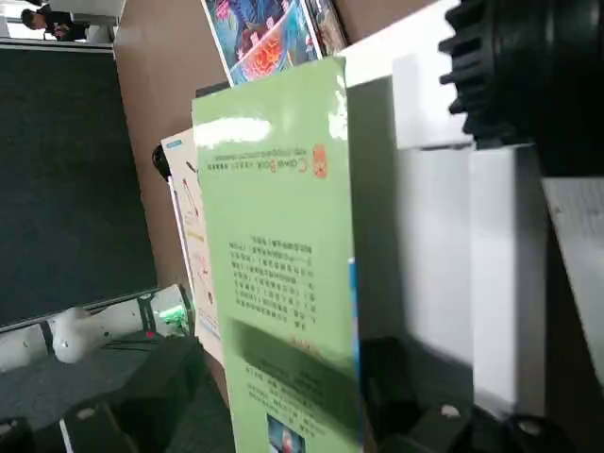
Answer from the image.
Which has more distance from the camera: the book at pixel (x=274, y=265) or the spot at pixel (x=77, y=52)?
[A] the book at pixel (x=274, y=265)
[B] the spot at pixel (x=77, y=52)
B
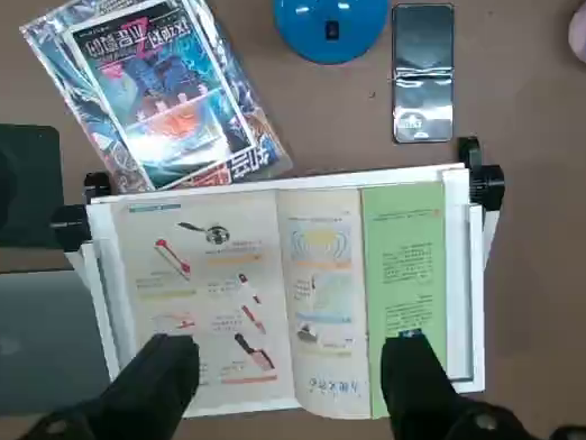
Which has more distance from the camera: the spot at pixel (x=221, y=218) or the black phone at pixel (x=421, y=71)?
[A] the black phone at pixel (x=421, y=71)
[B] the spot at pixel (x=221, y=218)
A
